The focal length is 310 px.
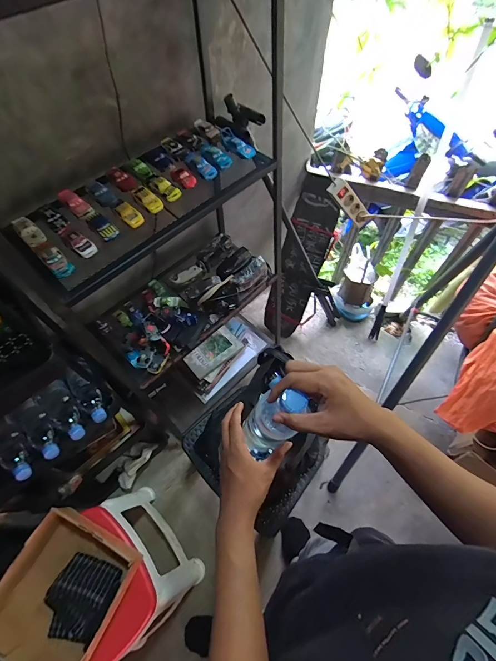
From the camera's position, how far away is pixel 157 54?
2.190 feet

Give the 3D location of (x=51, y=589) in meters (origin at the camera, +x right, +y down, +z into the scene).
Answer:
(-0.491, 0.650, 0.786)

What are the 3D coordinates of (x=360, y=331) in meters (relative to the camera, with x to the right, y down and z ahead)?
(0.636, 0.005, 1.772)

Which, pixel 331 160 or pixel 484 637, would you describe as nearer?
pixel 484 637

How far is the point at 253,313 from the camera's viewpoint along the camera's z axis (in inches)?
69.06

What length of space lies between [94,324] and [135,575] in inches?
26.89

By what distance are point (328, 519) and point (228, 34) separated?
5.186ft

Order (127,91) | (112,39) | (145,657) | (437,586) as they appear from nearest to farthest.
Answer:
(437,586) < (112,39) < (127,91) < (145,657)

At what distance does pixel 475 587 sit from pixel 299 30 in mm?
1230

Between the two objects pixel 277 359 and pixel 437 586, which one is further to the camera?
pixel 277 359

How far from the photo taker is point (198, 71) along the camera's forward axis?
73.2cm

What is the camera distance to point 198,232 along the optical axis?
1085 mm

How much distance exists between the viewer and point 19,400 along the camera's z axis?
85.7 cm

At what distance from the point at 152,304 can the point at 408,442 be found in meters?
0.81

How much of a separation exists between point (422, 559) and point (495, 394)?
0.93m

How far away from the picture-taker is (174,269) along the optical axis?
112.9 centimetres

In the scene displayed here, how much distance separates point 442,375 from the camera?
62.81 inches

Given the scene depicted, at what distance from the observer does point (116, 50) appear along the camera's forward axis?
601 mm

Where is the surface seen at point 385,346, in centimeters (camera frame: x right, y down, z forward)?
(73.5, 8.8, 168.2)

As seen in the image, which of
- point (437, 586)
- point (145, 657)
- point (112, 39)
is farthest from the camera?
point (145, 657)

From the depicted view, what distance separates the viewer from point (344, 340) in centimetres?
167.6

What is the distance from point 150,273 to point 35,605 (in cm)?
93.3

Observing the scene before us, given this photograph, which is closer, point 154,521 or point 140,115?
point 140,115
